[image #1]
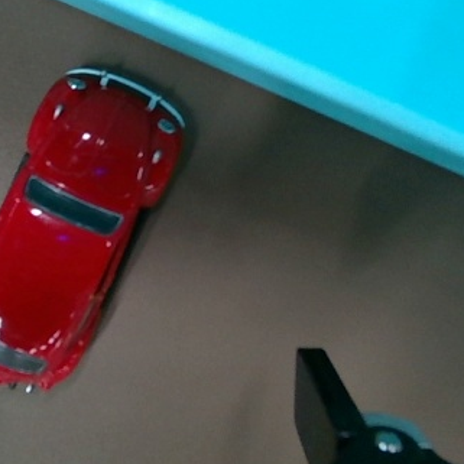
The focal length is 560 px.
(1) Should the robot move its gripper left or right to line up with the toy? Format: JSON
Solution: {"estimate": "left"}
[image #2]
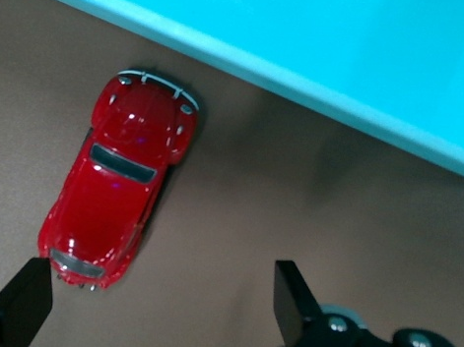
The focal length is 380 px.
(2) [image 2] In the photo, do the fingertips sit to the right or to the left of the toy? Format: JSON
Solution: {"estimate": "right"}
